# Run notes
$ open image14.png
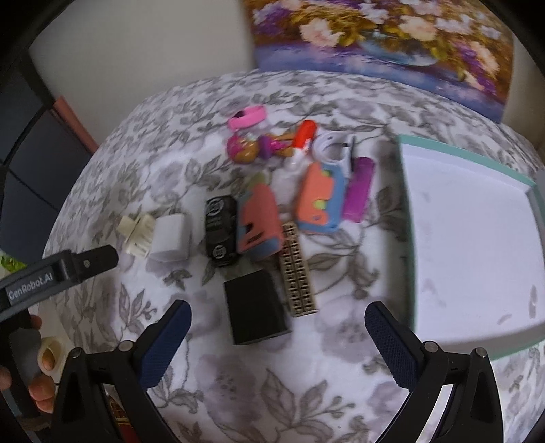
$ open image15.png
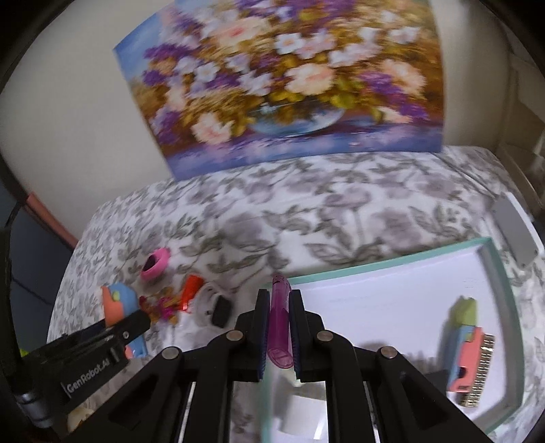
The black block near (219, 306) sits 8.5 inches from the camera.
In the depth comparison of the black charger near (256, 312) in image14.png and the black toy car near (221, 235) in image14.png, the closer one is the black charger.
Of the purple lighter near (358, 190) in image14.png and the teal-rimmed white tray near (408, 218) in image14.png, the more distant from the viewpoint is the purple lighter.
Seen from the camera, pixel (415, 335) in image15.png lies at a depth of 6.4 inches.
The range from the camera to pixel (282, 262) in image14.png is 6.6 inches.
